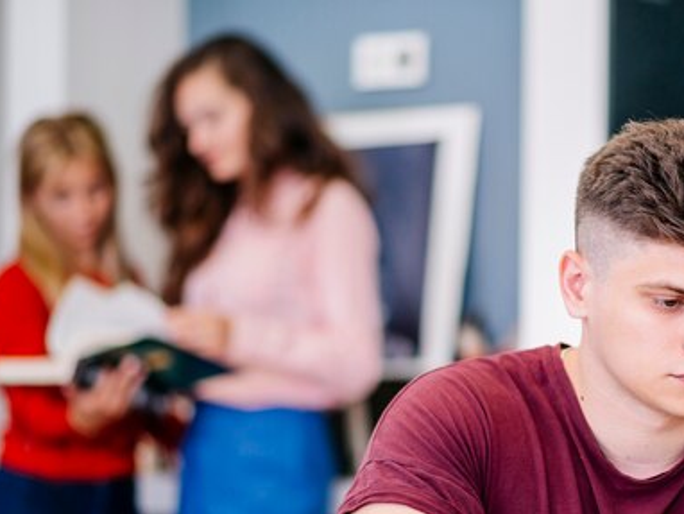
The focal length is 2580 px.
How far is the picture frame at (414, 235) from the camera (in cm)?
335.7
